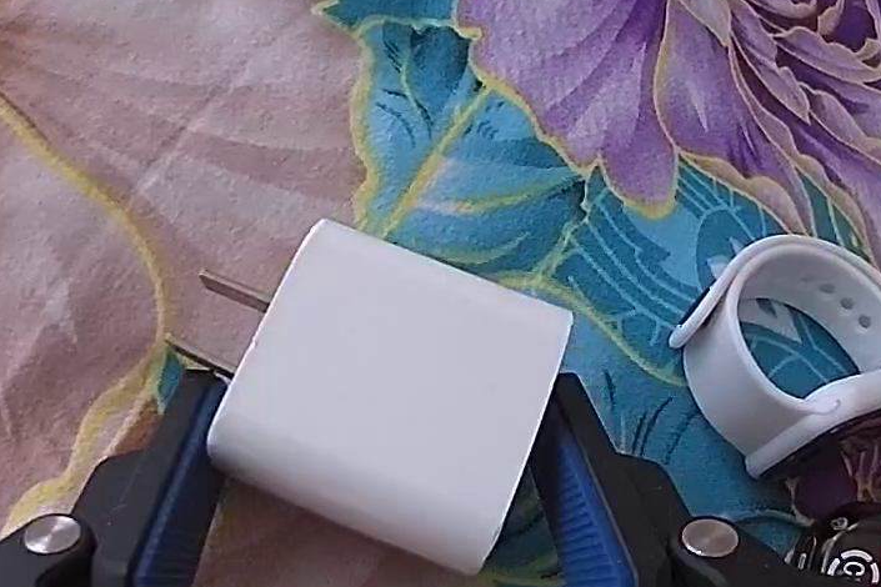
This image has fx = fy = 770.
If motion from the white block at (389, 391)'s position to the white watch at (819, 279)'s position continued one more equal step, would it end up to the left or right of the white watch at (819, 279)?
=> Right.
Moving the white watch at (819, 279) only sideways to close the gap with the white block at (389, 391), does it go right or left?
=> Left.
